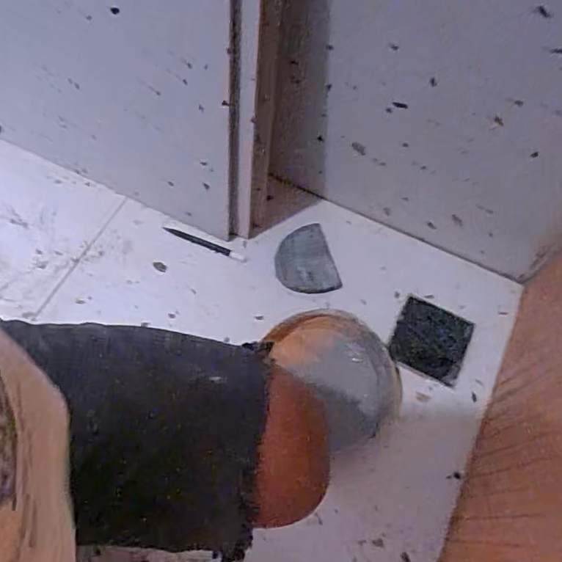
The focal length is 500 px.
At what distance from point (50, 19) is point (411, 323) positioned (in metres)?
0.664

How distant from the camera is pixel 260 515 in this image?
358 mm

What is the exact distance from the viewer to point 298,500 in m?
0.359

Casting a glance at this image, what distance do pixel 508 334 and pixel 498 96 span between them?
1.164 ft

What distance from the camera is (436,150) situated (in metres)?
0.649

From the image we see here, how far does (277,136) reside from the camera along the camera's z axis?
75.1cm

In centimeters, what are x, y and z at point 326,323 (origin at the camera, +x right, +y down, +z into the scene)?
(6.4, 6.0, 71.2)

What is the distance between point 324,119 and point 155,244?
331mm

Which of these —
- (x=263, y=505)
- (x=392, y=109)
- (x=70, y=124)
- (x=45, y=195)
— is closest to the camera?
(x=263, y=505)

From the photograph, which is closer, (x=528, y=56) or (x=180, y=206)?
(x=528, y=56)

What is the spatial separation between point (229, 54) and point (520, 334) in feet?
1.812

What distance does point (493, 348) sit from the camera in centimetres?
73.9

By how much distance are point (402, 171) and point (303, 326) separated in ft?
0.855

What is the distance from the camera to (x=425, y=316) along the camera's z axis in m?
0.760

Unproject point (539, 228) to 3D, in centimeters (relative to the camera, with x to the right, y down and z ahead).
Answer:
(34.2, -6.9, 66.5)

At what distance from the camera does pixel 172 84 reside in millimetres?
647

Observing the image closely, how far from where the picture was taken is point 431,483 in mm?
652

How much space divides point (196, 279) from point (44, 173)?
0.374m

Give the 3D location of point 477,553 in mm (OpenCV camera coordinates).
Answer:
(238, 329, 606)

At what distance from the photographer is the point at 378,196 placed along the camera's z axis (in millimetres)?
791

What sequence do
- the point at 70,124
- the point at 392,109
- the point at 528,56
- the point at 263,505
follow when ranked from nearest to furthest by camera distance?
the point at 263,505, the point at 528,56, the point at 392,109, the point at 70,124

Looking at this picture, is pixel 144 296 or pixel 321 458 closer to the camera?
pixel 321 458

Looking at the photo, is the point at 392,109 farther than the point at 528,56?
Yes
